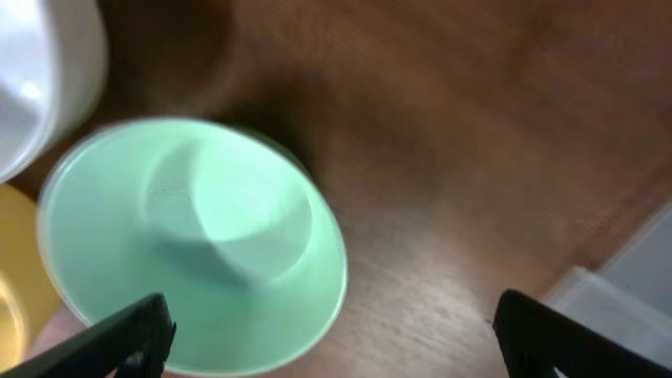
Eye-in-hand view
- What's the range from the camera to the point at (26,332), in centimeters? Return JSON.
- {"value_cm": 15.2}
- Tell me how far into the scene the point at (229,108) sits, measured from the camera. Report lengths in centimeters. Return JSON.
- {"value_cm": 15.7}
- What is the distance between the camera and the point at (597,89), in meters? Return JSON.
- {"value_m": 0.152}
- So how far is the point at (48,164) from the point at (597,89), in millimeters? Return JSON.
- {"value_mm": 265}
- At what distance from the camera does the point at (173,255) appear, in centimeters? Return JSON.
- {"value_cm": 18.2}
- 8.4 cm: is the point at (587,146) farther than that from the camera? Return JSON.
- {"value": true}
